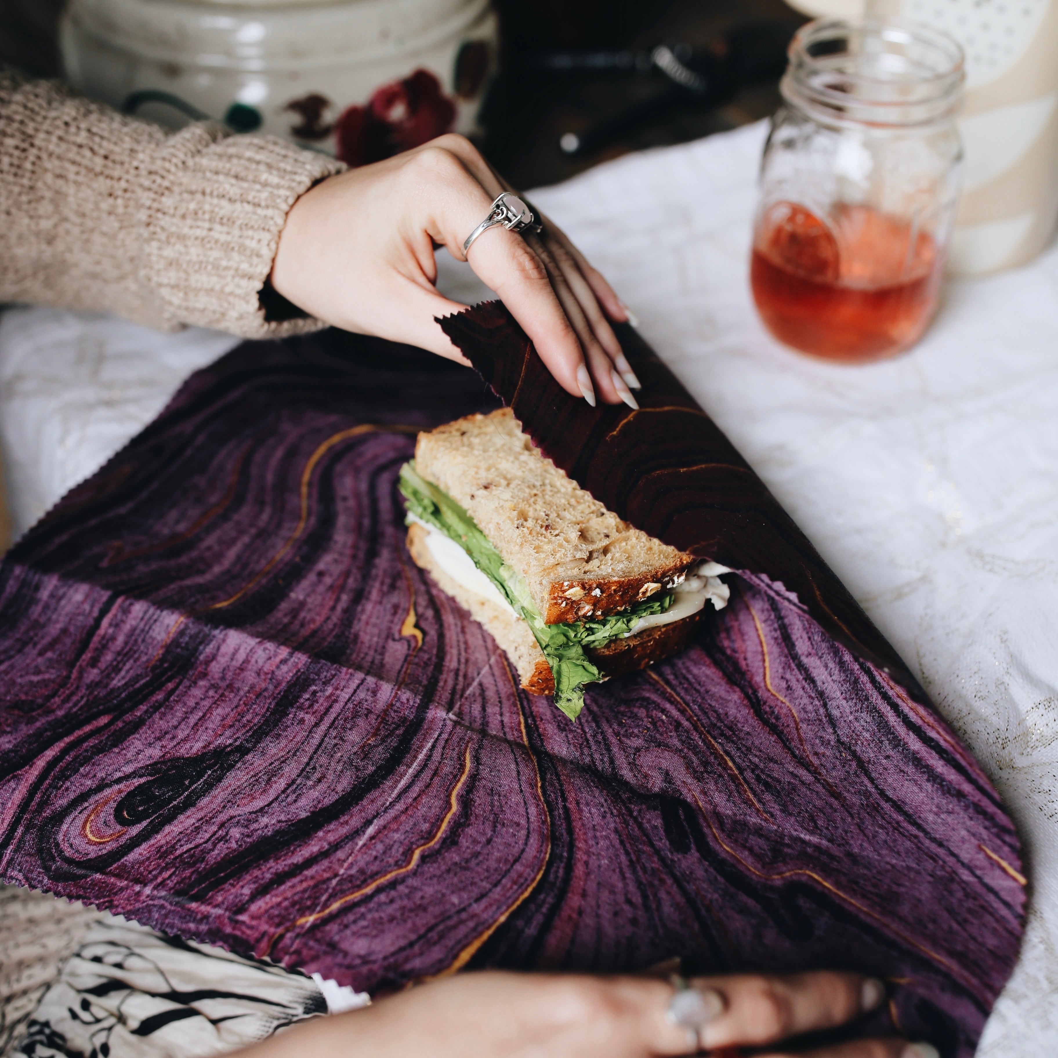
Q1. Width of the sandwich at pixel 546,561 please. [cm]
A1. 5.4

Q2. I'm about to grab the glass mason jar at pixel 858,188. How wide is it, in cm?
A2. 7.3

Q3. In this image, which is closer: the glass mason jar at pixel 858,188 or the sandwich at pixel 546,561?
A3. sandwich

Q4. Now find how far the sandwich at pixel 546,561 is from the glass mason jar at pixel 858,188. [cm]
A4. 20.8

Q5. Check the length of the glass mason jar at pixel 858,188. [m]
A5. 0.128

